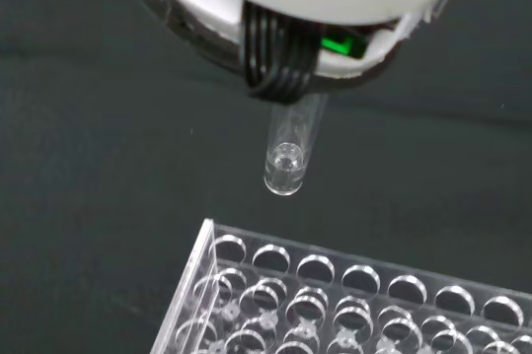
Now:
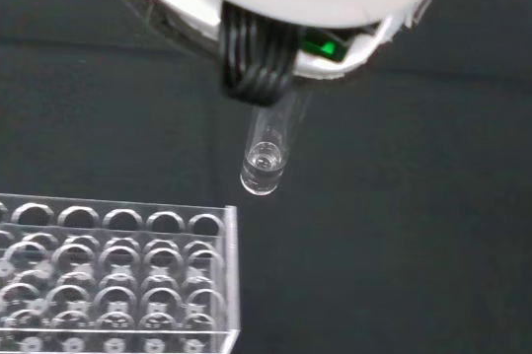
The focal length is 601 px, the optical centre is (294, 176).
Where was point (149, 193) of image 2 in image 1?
[531, 282]
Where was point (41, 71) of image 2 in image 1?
[410, 138]
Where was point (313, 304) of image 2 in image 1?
out of view
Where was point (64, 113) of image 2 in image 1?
[435, 183]
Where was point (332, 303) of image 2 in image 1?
out of view
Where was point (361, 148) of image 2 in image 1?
out of view
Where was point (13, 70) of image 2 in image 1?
[384, 135]
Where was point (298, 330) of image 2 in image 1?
out of view
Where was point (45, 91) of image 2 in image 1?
[415, 158]
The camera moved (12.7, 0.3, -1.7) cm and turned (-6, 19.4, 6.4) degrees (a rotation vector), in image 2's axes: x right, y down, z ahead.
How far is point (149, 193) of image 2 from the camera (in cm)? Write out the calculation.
Same point in image 1: (531, 282)
Lens distortion: small
Corrected for the turn = (531, 282) rotated by (6, -19.4, -6.4) degrees = (321, 199)
Disparity in x = 321 − 149 = 172 px
Pixels from centre = 321 − 294 = 27 px
Depth = (focal length × move right − pixels from centre × move ahead) / disparity = (601 × 12.7 − 27 × (-1.7)) / 172 = (7632.7 − (-45.9)) / 172 = 7678.6 / 172 = 44.6 cm
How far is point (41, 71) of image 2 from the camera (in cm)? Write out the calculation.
Same point in image 1: (410, 138)
Lens distortion: small
Corrected for the turn = (410, 138) rotated by (6, -19.4, -6.4) degrees = (196, 73)
Disparity in x = 196 − 41 = 155 px
Pixels from centre = 196 − 294 = -98 px
Depth = (focal length × move right − pixels from centre × move ahead) / disparity = (601 × 12.7 − (-98) × (-1.7)) / 155 = (7632.7 − 166.6) / 155 = 7466.1 / 155 = 48.2 cm
